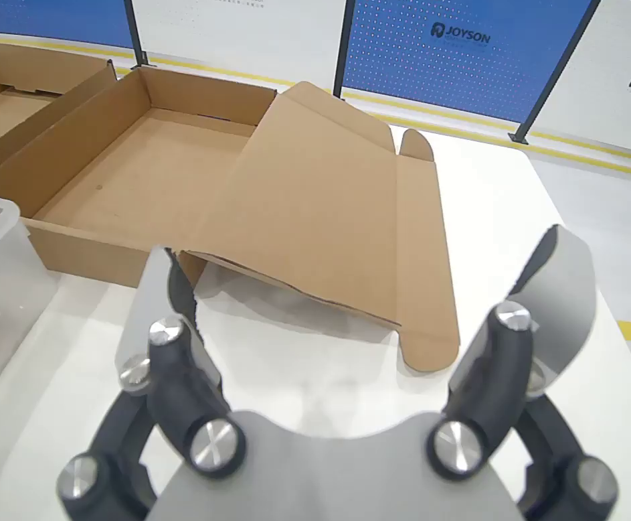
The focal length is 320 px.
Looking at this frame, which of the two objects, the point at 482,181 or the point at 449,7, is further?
the point at 449,7

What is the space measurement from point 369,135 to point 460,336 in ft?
1.066

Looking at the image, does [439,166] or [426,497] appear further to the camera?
[439,166]

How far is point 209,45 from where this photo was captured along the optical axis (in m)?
2.195

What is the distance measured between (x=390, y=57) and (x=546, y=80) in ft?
3.584

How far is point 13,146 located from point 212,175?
0.215 meters

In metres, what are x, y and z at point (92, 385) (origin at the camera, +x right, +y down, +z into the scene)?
(-0.172, 0.096, 0.262)

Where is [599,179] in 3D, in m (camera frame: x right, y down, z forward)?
(1.986, -0.550, 1.988)

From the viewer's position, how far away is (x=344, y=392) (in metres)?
0.276

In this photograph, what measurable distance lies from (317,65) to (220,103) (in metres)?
2.047

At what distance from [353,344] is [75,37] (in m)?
3.234

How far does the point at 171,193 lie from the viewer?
0.396 meters

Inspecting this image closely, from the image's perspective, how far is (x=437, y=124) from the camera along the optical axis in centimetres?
219.7

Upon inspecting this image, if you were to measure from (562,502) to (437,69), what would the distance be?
99.42 inches

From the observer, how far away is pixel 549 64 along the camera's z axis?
6.067 feet

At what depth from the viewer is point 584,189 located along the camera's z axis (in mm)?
1881

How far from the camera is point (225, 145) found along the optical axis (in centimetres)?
46.4

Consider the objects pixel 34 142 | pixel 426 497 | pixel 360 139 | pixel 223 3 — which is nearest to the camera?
pixel 426 497

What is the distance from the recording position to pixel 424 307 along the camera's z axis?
326 millimetres

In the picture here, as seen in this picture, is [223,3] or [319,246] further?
[223,3]

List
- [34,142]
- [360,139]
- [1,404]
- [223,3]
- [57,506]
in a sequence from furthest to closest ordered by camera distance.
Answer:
[223,3] > [360,139] > [34,142] > [1,404] > [57,506]

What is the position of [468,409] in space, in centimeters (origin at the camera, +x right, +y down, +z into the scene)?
(3.2, 3.1, 6.7)

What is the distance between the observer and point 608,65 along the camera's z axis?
175.4 cm
